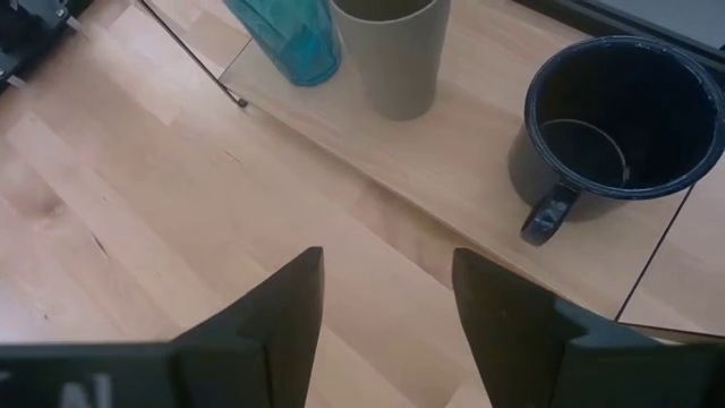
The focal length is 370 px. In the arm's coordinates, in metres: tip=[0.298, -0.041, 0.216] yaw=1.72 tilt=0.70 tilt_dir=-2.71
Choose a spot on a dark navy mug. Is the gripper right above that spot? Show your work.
Dark navy mug: at (617, 118)
Where the gripper would land: (434, 305)
Offset right in the image ≈ 0.145 m
Offset up in the image ≈ 0.131 m
Image right, in the arm's axes = (cos(yaw), sin(yaw)) = (cos(1.72), sin(1.72)) = (-0.149, 0.989)
Image up, in the arm's axes = (-sin(yaw), cos(yaw)) = (-0.989, -0.149)
Move = offset right × image right + offset up × image up = 0.145 × (-0.149, 0.989) + 0.131 × (-0.989, -0.149) = (-0.151, 0.124) m
New position = tip + move = (0.298, -0.041) + (-0.151, 0.124) = (0.147, 0.083) m
Length of the move = √((-0.151)² + 0.124²) = 0.195 m
Lined up (within 0.02 m)? 0.195 ≥ 0.02, so no
